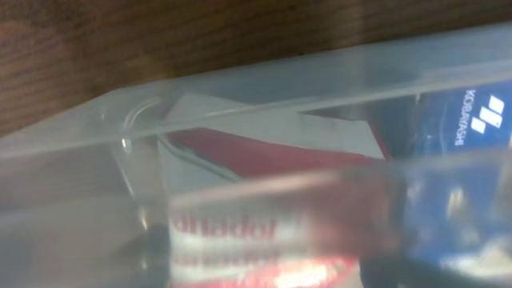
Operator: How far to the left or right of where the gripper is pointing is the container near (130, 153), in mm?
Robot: Left 56 mm
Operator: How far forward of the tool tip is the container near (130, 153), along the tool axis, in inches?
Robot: 1.3 in
